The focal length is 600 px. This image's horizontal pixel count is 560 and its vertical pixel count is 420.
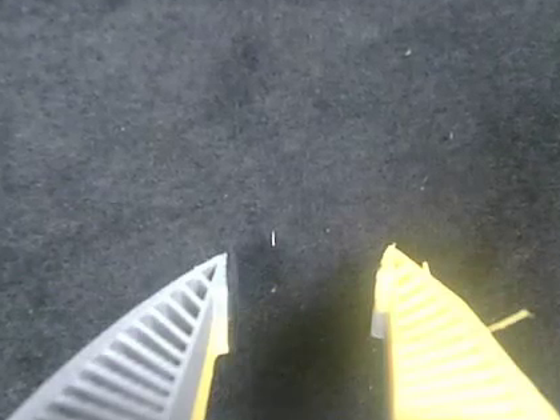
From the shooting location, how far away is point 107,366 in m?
0.097

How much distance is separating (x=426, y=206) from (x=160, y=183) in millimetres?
57

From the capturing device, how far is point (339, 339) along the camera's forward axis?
0.460 ft

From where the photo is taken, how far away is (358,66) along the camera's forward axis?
120 mm

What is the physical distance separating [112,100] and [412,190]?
0.212 ft

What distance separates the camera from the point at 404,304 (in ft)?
0.361

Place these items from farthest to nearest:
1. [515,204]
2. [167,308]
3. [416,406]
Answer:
[515,204]
[167,308]
[416,406]

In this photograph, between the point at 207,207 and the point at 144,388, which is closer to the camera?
the point at 144,388

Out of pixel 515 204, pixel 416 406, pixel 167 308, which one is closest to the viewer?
pixel 416 406

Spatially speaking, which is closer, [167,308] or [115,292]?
[167,308]

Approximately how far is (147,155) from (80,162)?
1.3 cm

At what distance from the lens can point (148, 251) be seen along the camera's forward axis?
13.0cm

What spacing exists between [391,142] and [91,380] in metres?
0.073

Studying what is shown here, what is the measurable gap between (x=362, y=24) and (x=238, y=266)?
57mm

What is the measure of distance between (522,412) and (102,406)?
5.9cm

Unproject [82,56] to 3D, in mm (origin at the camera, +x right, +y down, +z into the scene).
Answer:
(-38, -29, 117)

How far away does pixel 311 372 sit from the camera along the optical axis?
5.61 inches

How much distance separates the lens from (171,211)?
0.420 feet

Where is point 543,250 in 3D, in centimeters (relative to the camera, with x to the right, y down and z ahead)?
(6.0, 0.9, 13.7)

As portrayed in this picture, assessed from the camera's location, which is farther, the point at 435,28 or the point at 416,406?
the point at 435,28

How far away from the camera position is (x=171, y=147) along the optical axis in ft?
0.405

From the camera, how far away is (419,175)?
12.9 centimetres

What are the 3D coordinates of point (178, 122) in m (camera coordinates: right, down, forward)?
(-0.020, -0.018, 0.122)
